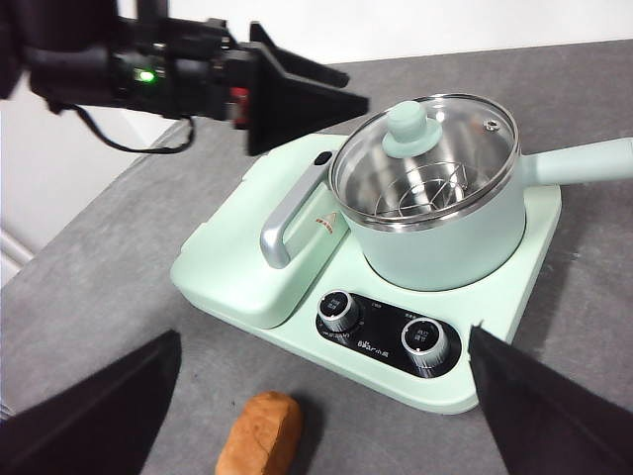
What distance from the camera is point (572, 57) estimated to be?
0.62 meters

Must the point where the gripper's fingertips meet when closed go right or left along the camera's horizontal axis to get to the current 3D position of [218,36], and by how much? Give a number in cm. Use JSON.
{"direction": "left", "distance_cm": 6.9}

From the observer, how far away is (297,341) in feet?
1.33

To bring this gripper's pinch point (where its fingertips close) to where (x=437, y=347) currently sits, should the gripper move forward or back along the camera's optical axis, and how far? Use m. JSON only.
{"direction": "forward", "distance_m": 0.211}

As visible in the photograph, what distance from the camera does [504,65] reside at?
668mm

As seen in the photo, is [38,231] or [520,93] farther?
[38,231]

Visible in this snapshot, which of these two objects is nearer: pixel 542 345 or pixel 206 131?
pixel 542 345

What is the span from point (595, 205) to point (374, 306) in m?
0.25

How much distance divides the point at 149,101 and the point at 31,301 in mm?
601

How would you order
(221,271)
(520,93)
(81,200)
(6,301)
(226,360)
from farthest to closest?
(81,200)
(6,301)
(520,93)
(226,360)
(221,271)

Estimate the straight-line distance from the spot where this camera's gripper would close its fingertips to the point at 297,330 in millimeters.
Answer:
298

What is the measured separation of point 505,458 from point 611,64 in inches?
25.20

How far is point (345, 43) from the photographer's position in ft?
2.81

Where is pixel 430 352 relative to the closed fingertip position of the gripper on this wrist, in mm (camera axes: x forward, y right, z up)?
(210, 78, -58)

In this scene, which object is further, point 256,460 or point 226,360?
point 226,360

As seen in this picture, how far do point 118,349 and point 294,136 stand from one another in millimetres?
413

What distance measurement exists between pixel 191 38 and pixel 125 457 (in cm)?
25.5

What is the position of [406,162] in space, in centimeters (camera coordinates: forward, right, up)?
(37.0, 6.8, 6.1)

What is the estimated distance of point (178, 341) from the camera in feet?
0.40

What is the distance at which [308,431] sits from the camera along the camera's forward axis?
0.41 metres

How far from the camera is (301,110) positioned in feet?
1.01

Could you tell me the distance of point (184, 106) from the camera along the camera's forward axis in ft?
0.98

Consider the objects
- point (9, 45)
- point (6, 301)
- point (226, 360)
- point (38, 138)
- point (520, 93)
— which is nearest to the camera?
point (9, 45)

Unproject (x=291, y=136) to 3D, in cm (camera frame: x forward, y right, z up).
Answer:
(31.9, -2.4, 7.2)

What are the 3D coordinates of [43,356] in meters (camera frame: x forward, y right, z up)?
(0.622, -0.391, -0.168)

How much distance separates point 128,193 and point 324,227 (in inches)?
21.94

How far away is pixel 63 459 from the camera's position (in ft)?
0.25
